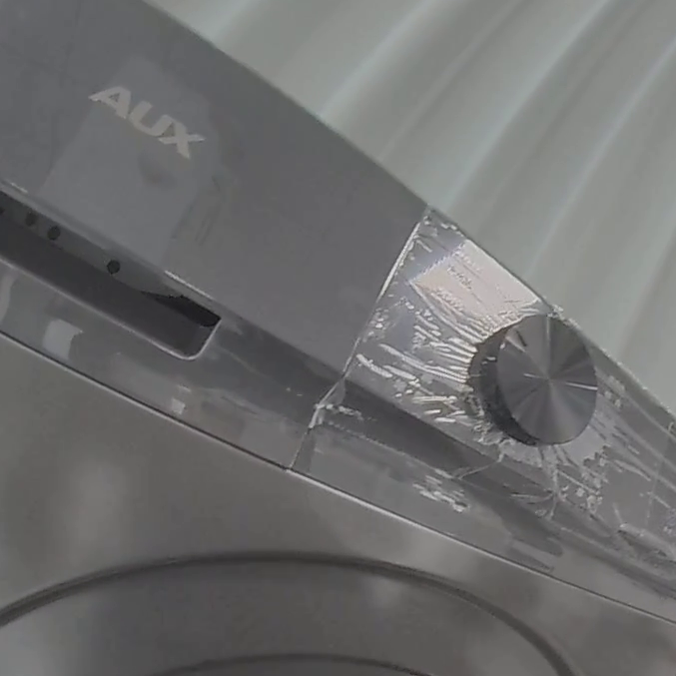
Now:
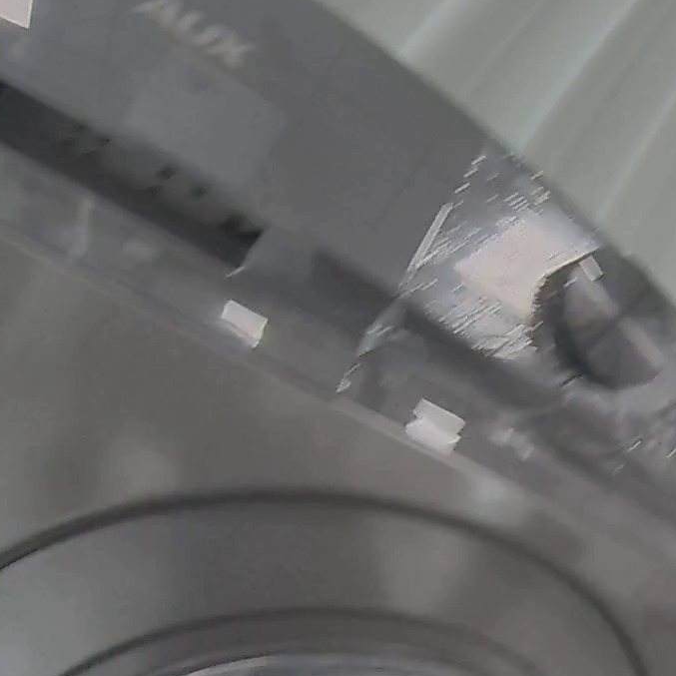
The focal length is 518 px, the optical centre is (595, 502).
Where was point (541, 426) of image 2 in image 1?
[477, 482]
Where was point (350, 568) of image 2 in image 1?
[306, 618]
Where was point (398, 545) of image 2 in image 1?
[349, 596]
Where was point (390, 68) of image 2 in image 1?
[331, 149]
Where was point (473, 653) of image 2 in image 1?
out of view
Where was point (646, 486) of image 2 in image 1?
[578, 530]
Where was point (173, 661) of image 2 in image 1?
out of view
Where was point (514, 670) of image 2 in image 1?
out of view
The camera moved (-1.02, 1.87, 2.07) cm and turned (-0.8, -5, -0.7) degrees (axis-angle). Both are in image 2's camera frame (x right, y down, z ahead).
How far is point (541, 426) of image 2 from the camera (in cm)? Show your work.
Match in image 1: (477, 482)
Lens distortion: small
Corrected for the turn = (477, 482) rotated by (0.8, 5, 0.7) degrees = (524, 474)
Shift in y = 474 - 426 = 48 px
Pixels from centre = 474 - 502 = -28 px
Depth = (focal length · move down - pixels from centre · move ahead) / shift = (518 · 1.87 - (-28) · 2.07) / 48 = (968.66 - (-57.96)) / 48 = 1026.62 / 48 = 21.4 cm
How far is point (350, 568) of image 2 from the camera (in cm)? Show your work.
Match in image 1: (306, 618)
Lens distortion: too large to triangulate
Depth ≈ 18.5 cm
